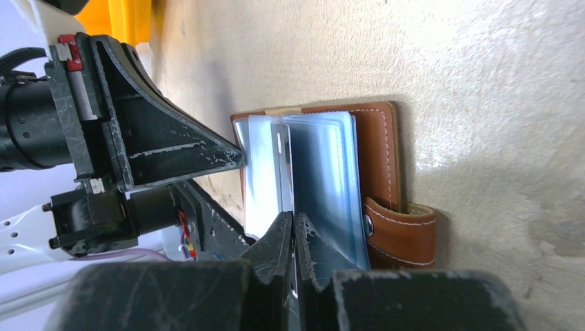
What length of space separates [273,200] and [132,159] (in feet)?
0.339

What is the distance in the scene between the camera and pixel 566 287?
0.084 meters

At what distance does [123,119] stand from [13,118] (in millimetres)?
59

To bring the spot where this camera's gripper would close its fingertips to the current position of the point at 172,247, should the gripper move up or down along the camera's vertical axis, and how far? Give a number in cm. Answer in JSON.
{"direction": "down", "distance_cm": 12.6}

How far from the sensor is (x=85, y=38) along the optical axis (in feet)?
0.577

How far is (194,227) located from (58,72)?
25.8 cm

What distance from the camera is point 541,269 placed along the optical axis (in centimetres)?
8.8

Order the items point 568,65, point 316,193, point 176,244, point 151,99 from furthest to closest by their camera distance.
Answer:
point 176,244 → point 151,99 → point 316,193 → point 568,65

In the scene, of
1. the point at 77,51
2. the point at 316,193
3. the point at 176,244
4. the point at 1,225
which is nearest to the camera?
the point at 316,193

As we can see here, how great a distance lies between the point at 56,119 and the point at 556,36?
0.241 metres

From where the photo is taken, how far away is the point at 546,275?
8.7 centimetres

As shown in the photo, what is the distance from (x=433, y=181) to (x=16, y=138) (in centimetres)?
23.5

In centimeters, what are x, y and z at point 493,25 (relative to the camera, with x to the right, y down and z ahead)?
(5.6, -4.1, 8.4)

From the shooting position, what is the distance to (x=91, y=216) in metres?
0.360

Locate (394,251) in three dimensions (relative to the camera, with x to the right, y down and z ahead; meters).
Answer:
(0.037, 0.031, 0.114)

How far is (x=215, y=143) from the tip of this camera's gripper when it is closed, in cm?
10.5

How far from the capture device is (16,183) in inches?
22.17

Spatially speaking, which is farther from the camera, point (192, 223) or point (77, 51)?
point (192, 223)

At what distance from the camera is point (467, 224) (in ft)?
0.340

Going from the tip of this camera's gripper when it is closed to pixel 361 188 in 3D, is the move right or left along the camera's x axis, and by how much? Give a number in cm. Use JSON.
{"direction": "right", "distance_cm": 2.9}

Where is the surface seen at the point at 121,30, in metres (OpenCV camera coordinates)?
(-0.201, -0.158, 0.336)

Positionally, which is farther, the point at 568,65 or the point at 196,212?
the point at 196,212

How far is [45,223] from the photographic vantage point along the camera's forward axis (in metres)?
0.345

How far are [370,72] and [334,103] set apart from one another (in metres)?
0.026

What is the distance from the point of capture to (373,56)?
12.0cm

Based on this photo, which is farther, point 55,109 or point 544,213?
point 55,109

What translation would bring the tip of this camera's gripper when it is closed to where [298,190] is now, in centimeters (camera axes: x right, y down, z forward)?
(0.2, -1.5, 0.9)
